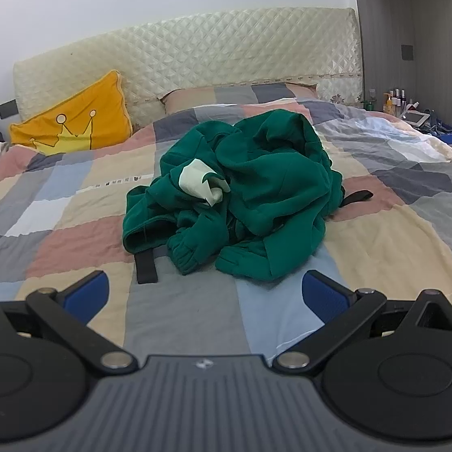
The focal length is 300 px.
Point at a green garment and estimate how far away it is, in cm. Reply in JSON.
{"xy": [263, 227], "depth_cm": 37.9}
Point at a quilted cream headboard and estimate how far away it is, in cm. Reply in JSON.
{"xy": [308, 45], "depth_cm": 124.1}
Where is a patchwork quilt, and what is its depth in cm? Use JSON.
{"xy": [44, 222], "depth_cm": 68.4}
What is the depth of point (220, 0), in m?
1.214
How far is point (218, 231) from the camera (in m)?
0.407
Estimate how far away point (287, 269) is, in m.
0.349
